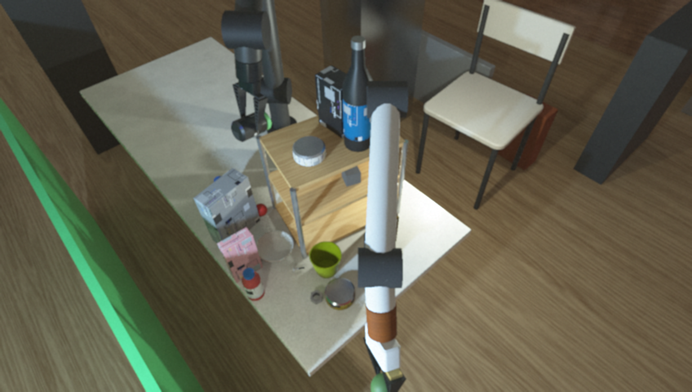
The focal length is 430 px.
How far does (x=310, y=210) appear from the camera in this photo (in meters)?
1.20

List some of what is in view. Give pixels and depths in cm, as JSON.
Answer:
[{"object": "box", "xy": [330, 99], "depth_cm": 110.3}, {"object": "can", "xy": [339, 294], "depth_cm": 117.0}, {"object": "jar", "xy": [249, 126], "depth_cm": 121.6}]

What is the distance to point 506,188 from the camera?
2337mm

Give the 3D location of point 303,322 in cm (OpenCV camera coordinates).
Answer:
(-11.5, 34.1, 115.6)

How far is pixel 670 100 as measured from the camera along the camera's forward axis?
7.427 ft

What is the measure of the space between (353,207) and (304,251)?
0.24 meters

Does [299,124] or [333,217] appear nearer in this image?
[299,124]

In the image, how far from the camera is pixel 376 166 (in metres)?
0.72

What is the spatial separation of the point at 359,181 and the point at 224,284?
41.51 inches

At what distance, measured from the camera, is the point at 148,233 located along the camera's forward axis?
2192 millimetres

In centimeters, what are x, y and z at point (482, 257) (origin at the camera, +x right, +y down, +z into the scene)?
(65.5, 29.5, 205.8)

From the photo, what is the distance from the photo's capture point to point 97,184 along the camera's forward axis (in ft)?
7.94

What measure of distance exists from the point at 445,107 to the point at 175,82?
1241mm

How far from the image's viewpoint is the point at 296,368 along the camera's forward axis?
5.705 feet

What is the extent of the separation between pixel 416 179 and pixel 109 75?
1.78 meters

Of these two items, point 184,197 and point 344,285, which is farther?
point 184,197

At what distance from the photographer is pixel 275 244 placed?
1.32 m

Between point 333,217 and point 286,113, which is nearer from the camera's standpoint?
point 333,217
